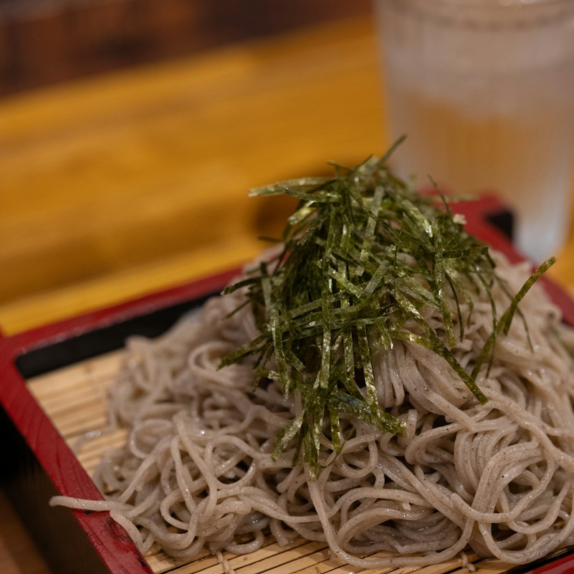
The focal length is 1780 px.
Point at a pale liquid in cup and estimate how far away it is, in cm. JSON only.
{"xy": [493, 127], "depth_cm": 56.1}
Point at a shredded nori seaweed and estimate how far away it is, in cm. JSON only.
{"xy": [361, 297], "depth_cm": 43.2}
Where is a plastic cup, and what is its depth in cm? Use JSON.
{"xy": [491, 51], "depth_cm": 54.3}
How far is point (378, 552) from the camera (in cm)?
43.2
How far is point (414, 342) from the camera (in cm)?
43.2
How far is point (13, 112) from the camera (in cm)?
68.5
